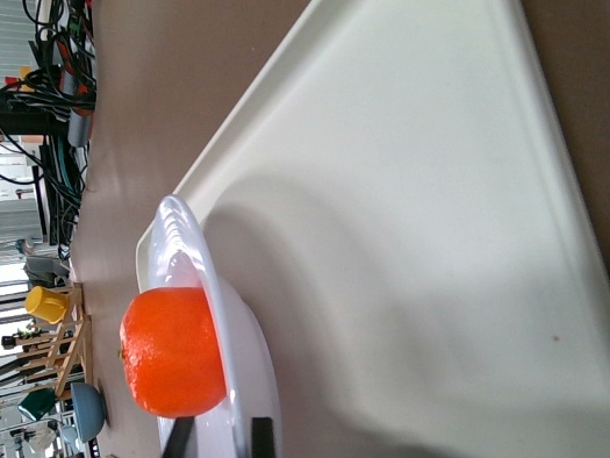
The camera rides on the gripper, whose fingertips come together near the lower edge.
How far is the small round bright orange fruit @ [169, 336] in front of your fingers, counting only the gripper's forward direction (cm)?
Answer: Roughly 3.3 cm ahead of the tips.
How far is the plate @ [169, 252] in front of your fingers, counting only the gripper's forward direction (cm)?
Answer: Roughly 7.9 cm ahead of the tips.
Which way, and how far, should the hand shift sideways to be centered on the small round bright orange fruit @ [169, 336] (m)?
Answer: My estimate is 0.025 m left.
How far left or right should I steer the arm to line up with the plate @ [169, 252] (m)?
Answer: From here, 0.032 m left.
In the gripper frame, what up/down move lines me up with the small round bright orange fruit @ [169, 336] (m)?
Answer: Move 0.031 m up.
